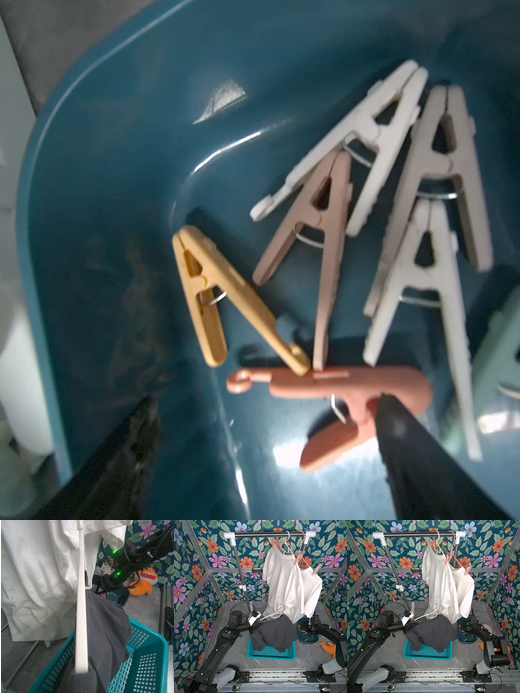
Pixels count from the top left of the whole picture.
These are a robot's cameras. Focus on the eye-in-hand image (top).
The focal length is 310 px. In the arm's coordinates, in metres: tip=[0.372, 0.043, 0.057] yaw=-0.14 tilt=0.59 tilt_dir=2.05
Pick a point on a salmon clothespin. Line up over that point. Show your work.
Salmon clothespin: at (344, 390)
Spot straight below the gripper: (292, 370)
Offset right in the image: about 0.021 m
Offset up in the image: about -0.003 m
Image right, in the arm's axes = (cos(yaw), sin(yaw)) = (cos(-0.14), sin(-0.14)) = (0.990, -0.140)
Image up, in the arm's axes = (-sin(yaw), cos(yaw)) = (0.140, 0.990)
Move = offset right * image right + offset up * image up = 0.021 * (0.990, -0.140) + (-0.003) * (0.140, 0.990) = (0.020, -0.006) m
Goal = tip + move = (0.372, 0.043) + (0.020, -0.006) = (0.392, 0.037) m
Distance to move = sqrt(0.020^2 + (-0.006)^2) = 0.021 m
Lined up to begin with (within 0.02 m)? 0.021 >= 0.02, so no
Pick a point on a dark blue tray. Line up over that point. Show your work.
Dark blue tray: at (101, 169)
Spot straight below the gripper: (292, 370)
Offset right in the image: about -0.064 m
Offset up in the image: about 0.074 m
Image right, in the arm's axes = (cos(yaw), sin(yaw)) = (cos(-0.14), sin(-0.14)) = (0.990, -0.140)
Image up, in the arm's axes = (-sin(yaw), cos(yaw)) = (0.140, 0.990)
Move = offset right * image right + offset up * image up = -0.064 * (0.990, -0.140) + 0.074 * (0.140, 0.990) = (-0.053, 0.082) m
Goal = tip + move = (0.372, 0.043) + (-0.053, 0.082) = (0.319, 0.125) m
Distance to move = sqrt((-0.053)^2 + 0.082^2) = 0.098 m
Lined up to begin with (within 0.02 m)? 0.098 >= 0.02, so no
